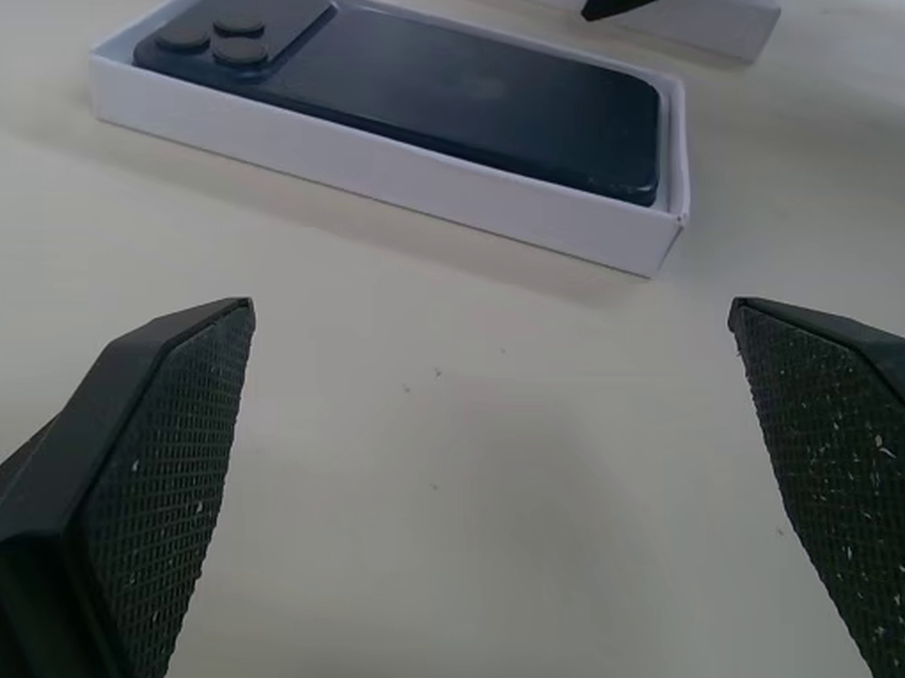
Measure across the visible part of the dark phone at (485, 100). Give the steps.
Actual size ≈ 14.9 cm
Endpoints: (181, 15), (656, 148)
Size in pixels = √((656 - 181)² + (148 - 15)²) = 493 px
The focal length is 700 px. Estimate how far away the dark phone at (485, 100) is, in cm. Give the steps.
Depth = focal length × actual size / size in pixels = 700 × 14.9 / 493 = 21.2 cm
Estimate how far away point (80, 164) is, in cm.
19.2
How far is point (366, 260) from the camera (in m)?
0.18
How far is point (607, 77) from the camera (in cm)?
23.7
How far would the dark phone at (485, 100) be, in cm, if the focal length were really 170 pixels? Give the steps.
Depth = focal length × actual size / size in pixels = 170 × 14.9 / 493 = 5.1 cm
